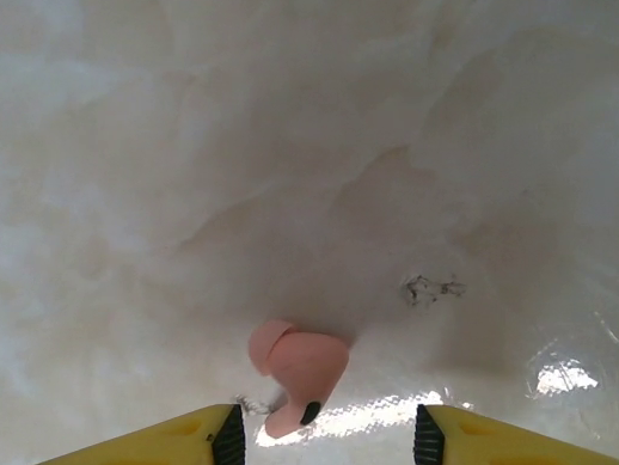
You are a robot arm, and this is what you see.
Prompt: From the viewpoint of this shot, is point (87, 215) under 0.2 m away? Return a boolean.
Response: true

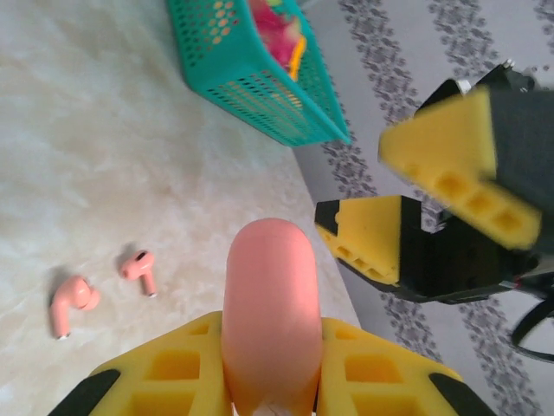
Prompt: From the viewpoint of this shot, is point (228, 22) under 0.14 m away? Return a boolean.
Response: false

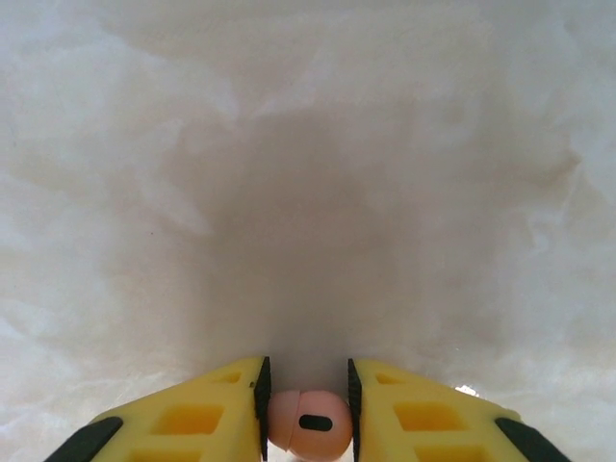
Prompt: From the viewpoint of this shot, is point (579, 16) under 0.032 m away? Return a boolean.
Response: false

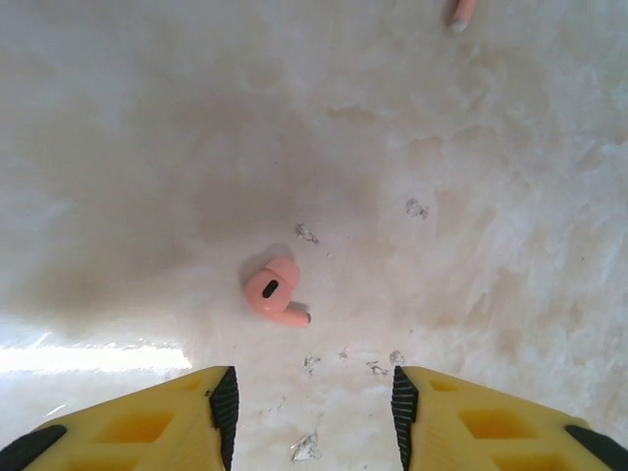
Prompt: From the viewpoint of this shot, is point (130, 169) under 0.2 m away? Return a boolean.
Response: true

